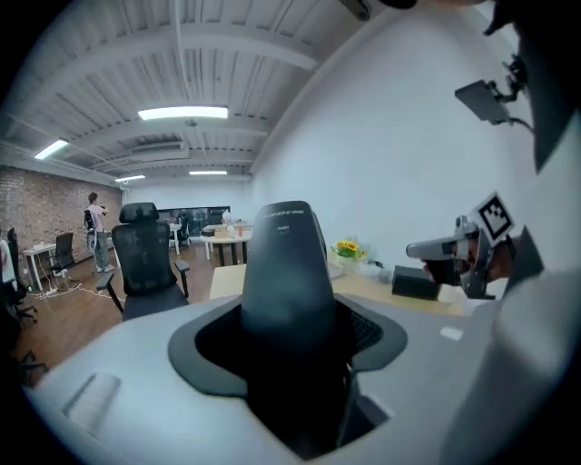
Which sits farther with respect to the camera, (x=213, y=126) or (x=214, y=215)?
(x=214, y=215)

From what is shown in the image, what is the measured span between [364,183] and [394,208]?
0.970ft

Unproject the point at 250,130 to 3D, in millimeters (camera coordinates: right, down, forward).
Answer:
(-805, -1992, 2289)

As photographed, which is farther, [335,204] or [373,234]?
[335,204]

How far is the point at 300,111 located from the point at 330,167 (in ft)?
3.700

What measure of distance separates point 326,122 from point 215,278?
164.6 centimetres

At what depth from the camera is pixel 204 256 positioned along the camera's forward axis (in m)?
3.056

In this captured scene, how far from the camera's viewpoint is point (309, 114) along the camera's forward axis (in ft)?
4.533

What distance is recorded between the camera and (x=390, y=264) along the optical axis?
74.9cm

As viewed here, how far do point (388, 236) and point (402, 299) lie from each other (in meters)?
0.429

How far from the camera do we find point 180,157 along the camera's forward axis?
9.162 feet

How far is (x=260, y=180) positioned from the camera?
362.9cm

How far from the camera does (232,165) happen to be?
4.558 meters

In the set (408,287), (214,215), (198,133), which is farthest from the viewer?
(214,215)

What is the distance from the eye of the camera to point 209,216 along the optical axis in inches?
168.65

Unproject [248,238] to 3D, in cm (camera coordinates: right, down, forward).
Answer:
(-60.0, 10.3, 187.9)

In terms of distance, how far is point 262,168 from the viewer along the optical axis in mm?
3433
